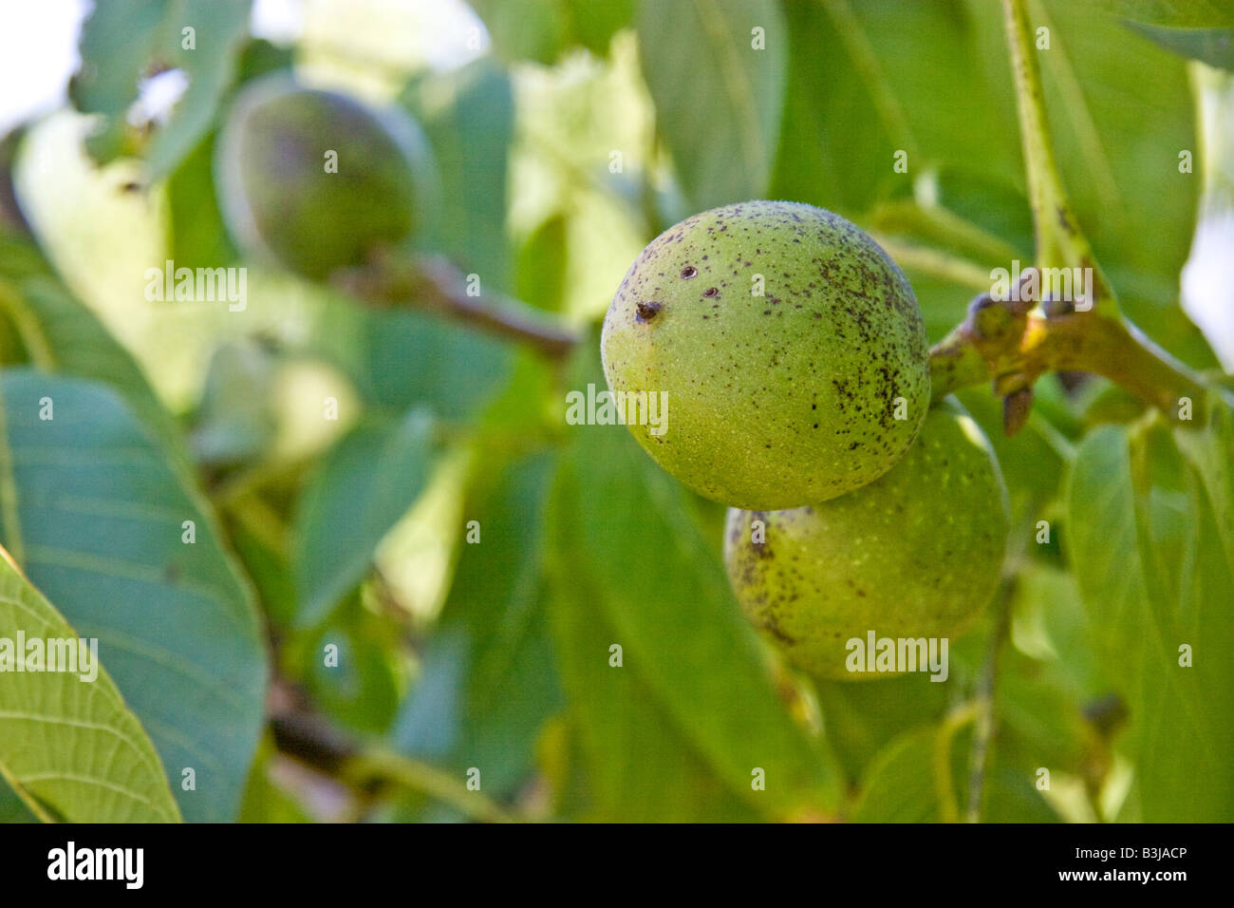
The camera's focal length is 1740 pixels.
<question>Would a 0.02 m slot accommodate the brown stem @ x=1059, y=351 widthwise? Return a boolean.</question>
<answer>True</answer>
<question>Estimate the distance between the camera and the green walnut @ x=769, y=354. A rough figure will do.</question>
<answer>0.22 m.</answer>
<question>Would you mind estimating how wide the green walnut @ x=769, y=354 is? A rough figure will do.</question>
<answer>0.04 m.</answer>
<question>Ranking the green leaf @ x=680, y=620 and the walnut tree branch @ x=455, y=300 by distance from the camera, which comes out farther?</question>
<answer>The walnut tree branch.</answer>
